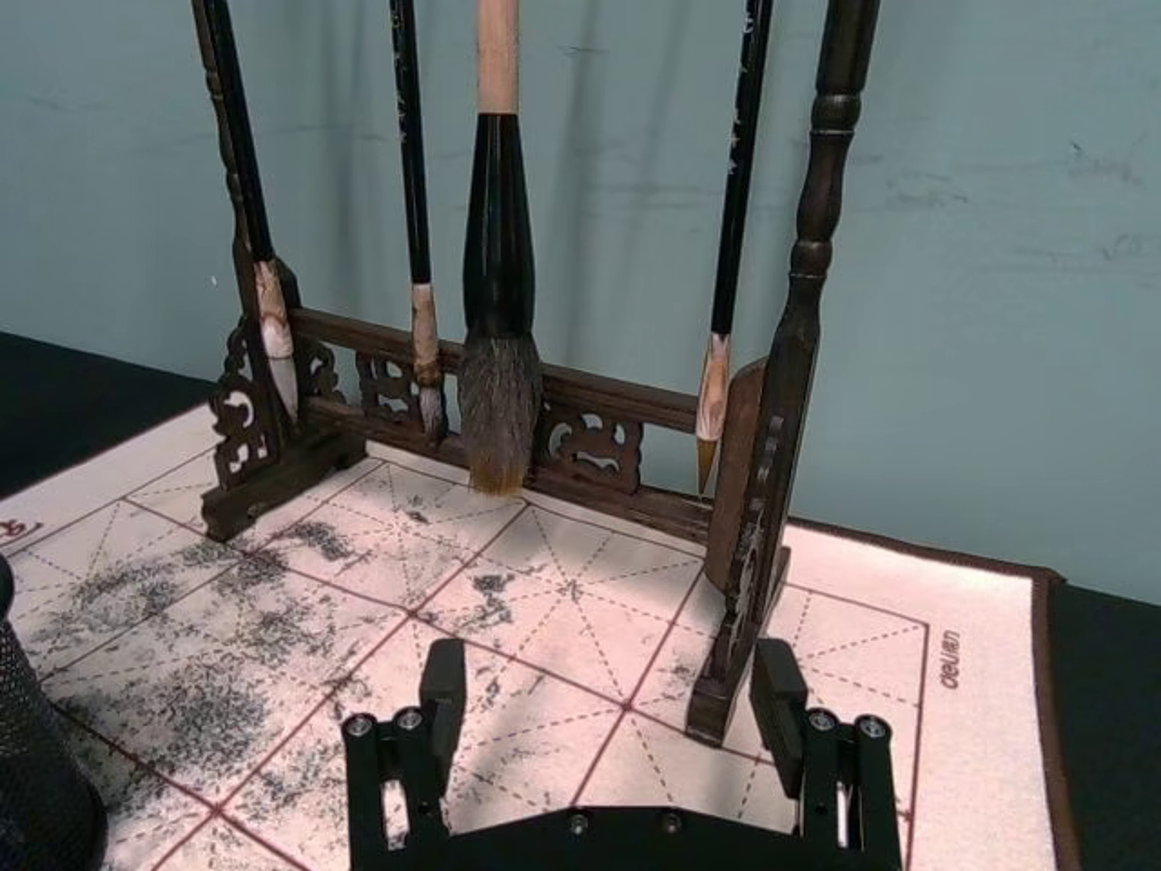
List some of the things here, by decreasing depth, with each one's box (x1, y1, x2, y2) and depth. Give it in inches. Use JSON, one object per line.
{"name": "dark wooden brush stand", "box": [196, 0, 878, 746], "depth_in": 16.6}
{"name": "calligraphy brush", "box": [196, 0, 298, 421], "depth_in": 12.7}
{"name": "calligraphy brush", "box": [390, 0, 446, 443], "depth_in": 11.6}
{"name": "white calligraphy practice mat", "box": [0, 410, 1072, 871], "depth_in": 10.6}
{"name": "calligraphy brush", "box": [457, 0, 542, 495], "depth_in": 10.3}
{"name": "calligraphy brush", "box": [695, 0, 775, 494], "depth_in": 7.4}

